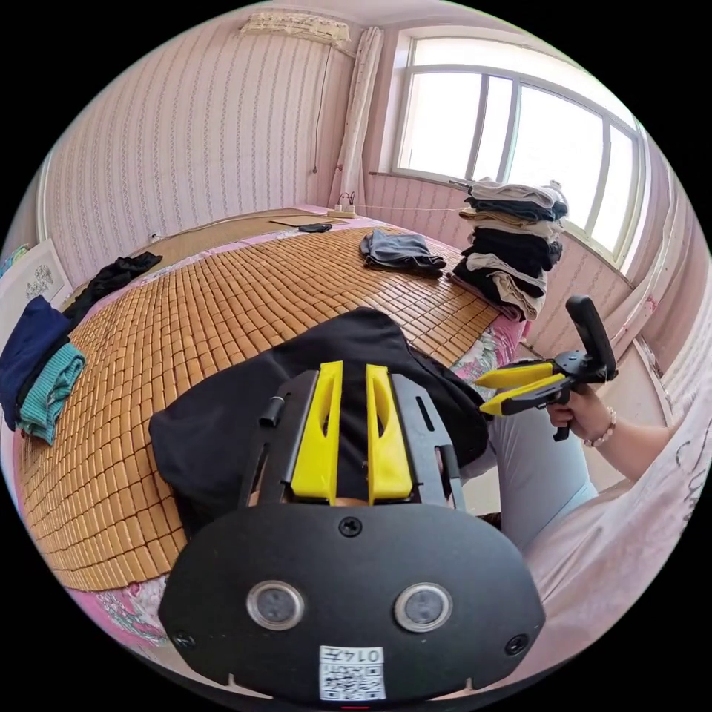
The spot at (417, 182) appears at a camera distance of 129.7 cm.
The camera sees the spot at (180, 367) at a depth of 27.6 cm.
As the crow flies, the spot at (244, 295) to the spot at (417, 182) is 175.3 cm.
Seen from the camera, the spot at (245, 351) lies at a depth of 32.0 cm.
The spot at (285, 430) lies at roughly 7.8 cm from the camera.
Measured point to point, the spot at (180, 367) and the spot at (248, 282) are 29.9 cm apart.
